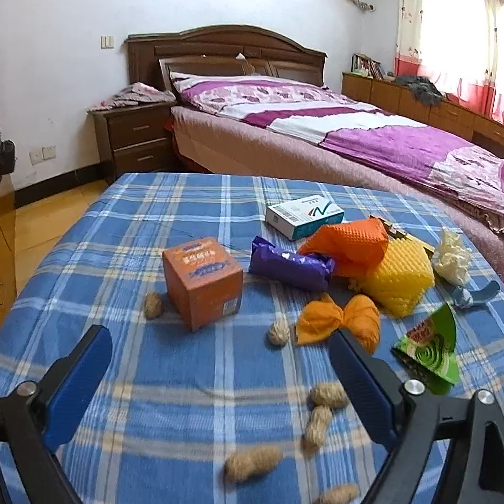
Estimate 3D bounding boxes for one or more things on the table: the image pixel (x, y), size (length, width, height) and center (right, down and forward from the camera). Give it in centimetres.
1. orange cardboard box: [204, 283]; [4.8, 4.7, 4.5]; [-3.9, 2.7, 21.3] cm

